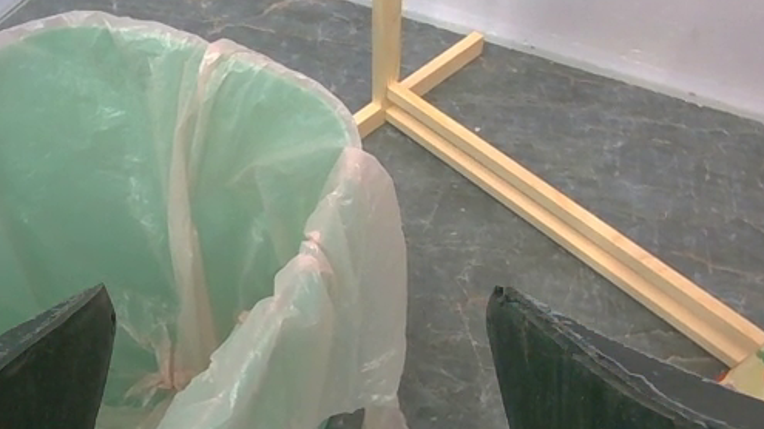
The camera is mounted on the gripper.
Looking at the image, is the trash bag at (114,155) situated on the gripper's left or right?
Left.
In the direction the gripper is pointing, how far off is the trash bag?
Roughly 19.9 centimetres.
